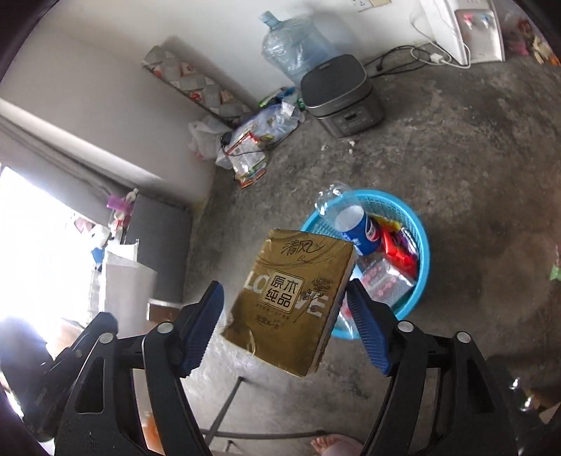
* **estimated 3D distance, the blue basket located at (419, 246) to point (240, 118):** 1.171 m
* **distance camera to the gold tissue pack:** 0.094 m
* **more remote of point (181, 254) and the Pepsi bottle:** point (181, 254)
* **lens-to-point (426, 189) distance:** 0.460 m
